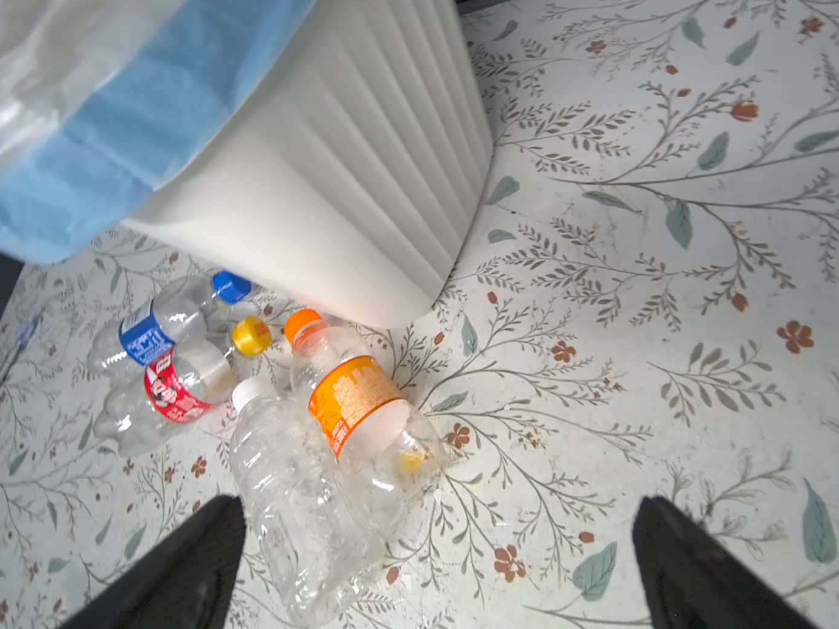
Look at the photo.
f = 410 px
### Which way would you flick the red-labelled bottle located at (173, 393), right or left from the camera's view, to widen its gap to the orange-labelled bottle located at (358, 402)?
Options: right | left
left

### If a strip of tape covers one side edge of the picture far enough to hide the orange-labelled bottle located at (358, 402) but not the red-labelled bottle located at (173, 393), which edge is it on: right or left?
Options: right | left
right

